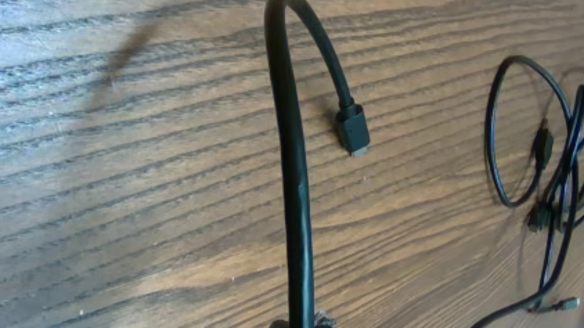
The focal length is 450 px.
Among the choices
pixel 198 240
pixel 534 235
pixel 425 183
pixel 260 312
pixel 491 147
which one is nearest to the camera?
pixel 198 240

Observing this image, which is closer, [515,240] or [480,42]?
[480,42]

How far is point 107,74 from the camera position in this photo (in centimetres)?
13.2

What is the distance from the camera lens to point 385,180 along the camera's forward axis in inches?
9.12

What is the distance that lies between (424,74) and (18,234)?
203mm

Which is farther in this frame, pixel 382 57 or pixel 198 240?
pixel 382 57

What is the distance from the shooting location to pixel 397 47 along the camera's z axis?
0.225 m

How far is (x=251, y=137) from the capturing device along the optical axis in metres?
0.170

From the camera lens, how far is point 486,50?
0.959 feet

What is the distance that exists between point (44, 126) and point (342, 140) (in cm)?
11.9

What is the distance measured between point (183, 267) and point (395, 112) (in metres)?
0.133

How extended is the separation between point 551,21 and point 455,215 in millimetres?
198

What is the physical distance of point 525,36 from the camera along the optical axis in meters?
0.332

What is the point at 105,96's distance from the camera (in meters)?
0.133

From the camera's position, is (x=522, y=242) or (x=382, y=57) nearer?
(x=382, y=57)

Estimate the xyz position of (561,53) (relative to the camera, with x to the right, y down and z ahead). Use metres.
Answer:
(0.238, -0.098, 0.391)

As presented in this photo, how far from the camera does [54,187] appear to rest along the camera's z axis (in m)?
0.126

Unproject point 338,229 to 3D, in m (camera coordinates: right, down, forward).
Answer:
(0.022, 0.031, 0.211)

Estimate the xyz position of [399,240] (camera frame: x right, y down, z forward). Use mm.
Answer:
(60, 43, 248)

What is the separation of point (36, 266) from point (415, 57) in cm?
19.5

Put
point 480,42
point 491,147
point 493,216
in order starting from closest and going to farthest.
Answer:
point 480,42 → point 491,147 → point 493,216

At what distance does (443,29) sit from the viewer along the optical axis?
0.253 meters

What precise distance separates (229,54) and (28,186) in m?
0.075
